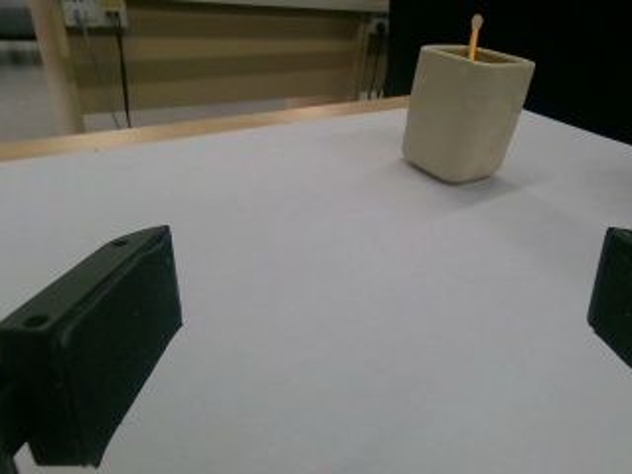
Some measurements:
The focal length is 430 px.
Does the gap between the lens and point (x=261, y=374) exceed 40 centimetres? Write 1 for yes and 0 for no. 0
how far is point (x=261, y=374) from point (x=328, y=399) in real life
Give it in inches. about 1.3 inches
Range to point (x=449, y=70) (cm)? about 35.2 centimetres
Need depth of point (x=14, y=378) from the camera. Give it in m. about 0.063 metres
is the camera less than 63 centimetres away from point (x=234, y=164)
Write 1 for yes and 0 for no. 1
